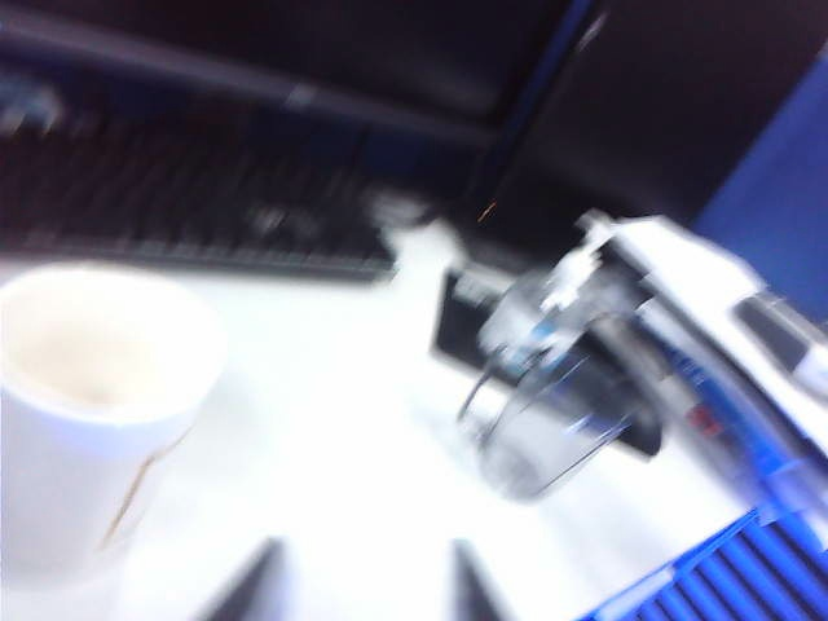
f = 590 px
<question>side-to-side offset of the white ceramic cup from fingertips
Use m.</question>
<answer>0.104 left</answer>
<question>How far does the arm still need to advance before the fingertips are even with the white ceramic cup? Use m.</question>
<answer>0.090</answer>
